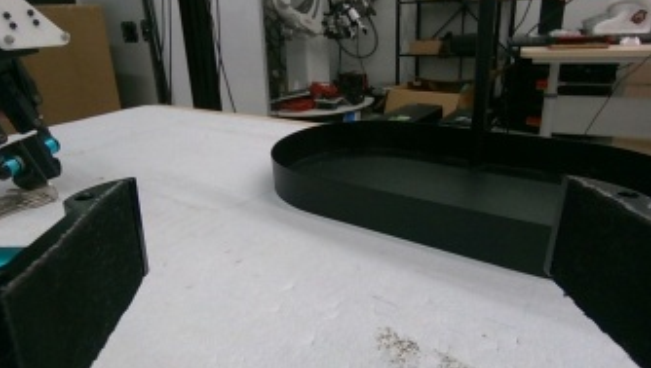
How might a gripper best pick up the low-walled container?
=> It should pinch the thin upright wall from above and lift slowly while keeping the container level.
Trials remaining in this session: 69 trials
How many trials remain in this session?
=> There are 69 trials remaining in this session.
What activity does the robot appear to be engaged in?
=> The robot appears to be positioned at a table with its gripper open, possibly preparing for a manipulation task.
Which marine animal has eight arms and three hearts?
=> The octopus
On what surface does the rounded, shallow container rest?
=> The container rests on the white tabletop.
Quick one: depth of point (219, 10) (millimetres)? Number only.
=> 2406
